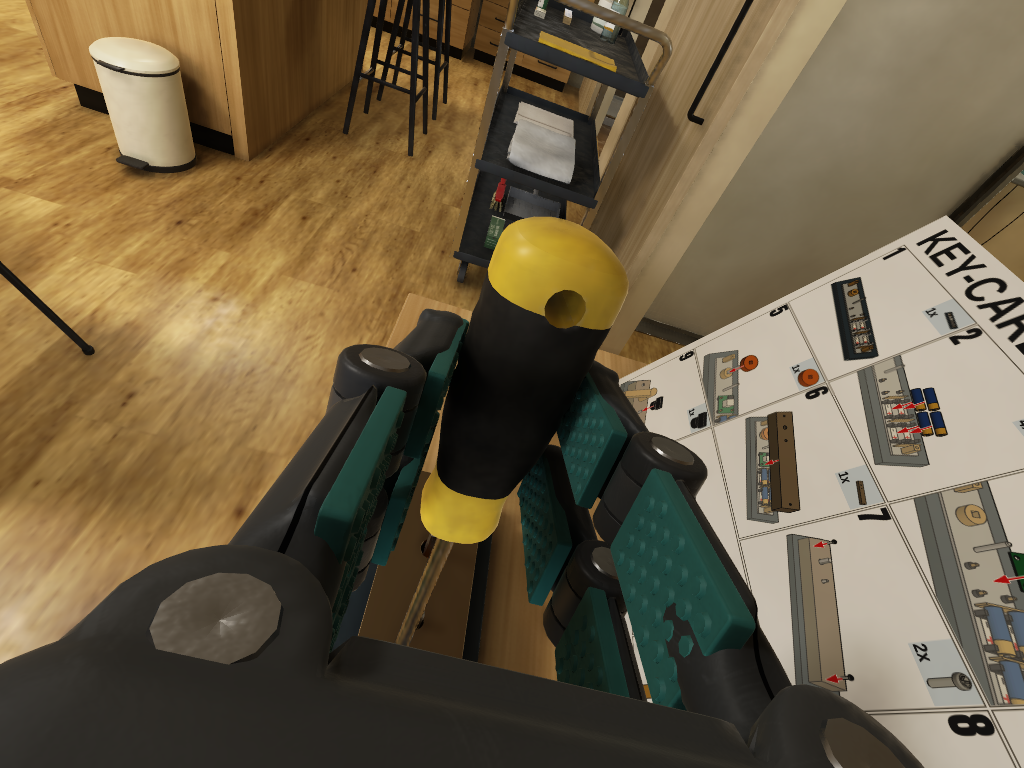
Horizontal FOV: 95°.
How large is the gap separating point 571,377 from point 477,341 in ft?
0.079

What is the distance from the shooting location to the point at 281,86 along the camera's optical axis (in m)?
2.135

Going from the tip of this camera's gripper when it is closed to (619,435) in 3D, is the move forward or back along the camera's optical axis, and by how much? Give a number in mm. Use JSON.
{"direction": "back", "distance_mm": 31}

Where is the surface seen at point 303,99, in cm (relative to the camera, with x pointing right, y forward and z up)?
(-105.4, 238.7, 143.8)

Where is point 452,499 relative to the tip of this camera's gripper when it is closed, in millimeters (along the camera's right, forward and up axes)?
(-13, 10, -18)

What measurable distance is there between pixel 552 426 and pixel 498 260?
0.045 meters

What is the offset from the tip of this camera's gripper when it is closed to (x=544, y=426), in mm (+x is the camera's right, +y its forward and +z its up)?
(13, -6, 5)

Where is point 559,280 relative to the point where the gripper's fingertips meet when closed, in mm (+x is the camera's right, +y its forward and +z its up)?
(15, -30, 37)

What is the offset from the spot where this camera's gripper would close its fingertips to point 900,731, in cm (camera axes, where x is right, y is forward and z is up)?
(18.5, 9.1, -14.5)

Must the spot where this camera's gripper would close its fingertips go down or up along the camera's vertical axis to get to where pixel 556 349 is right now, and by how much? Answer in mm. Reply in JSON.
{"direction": "up", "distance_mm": 23}

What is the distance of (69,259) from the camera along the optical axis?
142.1cm

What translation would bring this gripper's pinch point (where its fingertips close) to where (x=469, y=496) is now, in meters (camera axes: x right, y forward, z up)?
(-0.007, 0.009, -0.017)

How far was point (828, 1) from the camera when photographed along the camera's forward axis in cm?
107.3

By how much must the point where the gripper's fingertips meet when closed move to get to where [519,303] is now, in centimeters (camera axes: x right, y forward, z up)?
(0.6, -2.6, 3.3)

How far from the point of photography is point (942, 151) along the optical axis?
1.517m

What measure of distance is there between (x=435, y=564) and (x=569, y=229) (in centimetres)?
12.3

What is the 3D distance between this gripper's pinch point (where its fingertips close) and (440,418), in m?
0.305

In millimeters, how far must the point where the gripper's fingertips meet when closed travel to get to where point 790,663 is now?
251

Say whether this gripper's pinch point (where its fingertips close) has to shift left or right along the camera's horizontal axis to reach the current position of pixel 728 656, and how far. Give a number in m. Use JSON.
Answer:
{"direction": "right", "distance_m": 0.031}

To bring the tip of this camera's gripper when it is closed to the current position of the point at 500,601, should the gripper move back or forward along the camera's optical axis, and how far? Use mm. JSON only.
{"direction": "forward", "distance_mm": 208}
